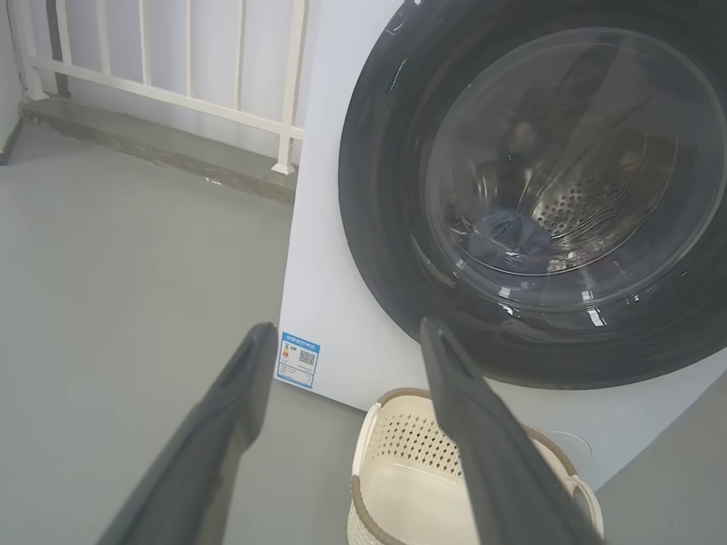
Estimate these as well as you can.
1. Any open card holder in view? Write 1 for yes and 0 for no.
0
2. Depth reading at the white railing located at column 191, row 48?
It's roughly 125.6 cm from the lens.
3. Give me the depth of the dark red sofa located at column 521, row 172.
There isn't a dark red sofa in this view.
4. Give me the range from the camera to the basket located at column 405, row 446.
Somewhere near 58.5 cm.
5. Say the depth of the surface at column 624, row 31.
It's 32.4 cm away.
